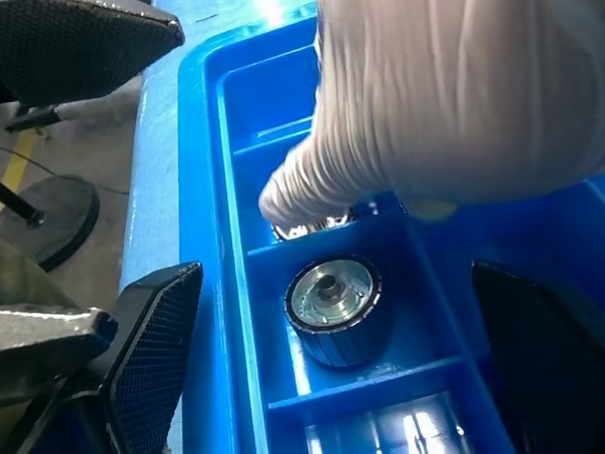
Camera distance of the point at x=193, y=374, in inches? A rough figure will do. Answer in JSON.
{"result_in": 4}

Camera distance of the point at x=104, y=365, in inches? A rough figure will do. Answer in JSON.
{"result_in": 2}

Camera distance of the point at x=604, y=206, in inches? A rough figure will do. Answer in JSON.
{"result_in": 4}

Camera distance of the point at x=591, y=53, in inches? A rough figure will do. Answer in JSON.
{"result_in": 2}

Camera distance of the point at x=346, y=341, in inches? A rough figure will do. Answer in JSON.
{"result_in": 5}

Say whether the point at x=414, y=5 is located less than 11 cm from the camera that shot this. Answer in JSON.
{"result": true}

